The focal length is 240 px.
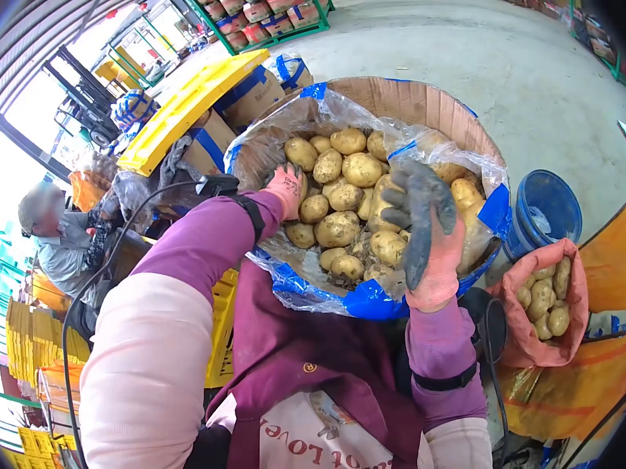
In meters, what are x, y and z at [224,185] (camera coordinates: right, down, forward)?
(-0.135, -0.076, 0.345)

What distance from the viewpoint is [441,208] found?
223mm

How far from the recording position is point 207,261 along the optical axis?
23.9 centimetres

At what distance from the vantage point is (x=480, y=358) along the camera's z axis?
0.243 m

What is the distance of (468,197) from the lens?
324mm

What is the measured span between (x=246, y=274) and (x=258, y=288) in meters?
0.051

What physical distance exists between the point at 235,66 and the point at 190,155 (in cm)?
38.2

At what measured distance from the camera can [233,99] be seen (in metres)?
0.749

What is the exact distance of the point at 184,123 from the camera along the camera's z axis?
53.8 cm

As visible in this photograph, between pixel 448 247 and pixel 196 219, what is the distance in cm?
27.9

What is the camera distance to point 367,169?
0.477 metres

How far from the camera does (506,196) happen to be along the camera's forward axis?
195mm

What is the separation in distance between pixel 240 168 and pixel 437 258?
374 millimetres

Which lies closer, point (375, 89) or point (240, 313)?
point (375, 89)

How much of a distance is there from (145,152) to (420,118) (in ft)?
2.324

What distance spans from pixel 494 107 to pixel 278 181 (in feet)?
4.282

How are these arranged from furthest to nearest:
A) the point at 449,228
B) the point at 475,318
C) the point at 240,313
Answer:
the point at 240,313 > the point at 475,318 > the point at 449,228

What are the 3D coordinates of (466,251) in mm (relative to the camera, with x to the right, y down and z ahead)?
(182, 20, 244)

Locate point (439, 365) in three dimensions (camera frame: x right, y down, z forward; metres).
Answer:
(0.143, 0.144, 0.212)

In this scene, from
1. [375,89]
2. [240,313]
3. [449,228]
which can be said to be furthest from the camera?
[240,313]

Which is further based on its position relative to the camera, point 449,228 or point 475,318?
point 475,318

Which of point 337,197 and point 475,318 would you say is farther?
point 337,197

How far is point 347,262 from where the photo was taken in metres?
0.462
